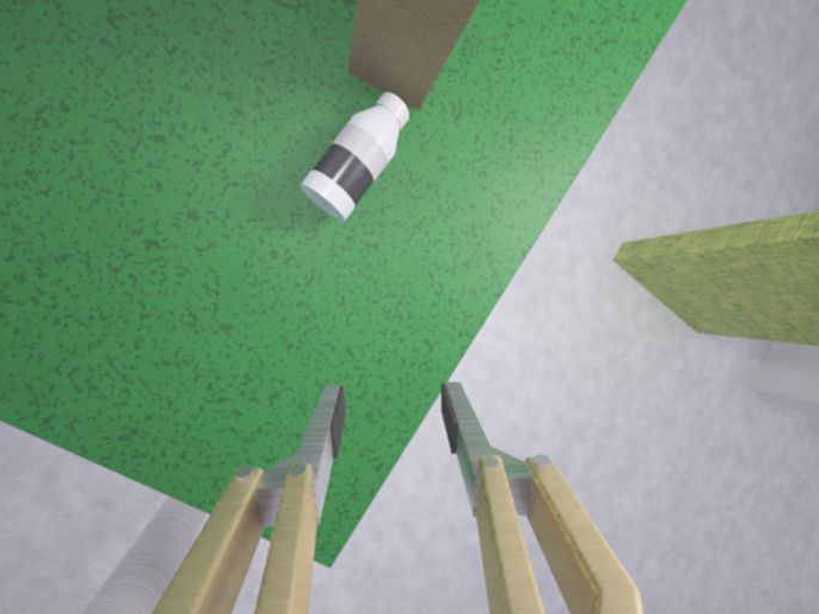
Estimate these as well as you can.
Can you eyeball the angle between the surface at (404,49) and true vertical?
0°
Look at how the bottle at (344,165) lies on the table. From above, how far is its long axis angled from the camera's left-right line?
53°
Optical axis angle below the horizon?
75°
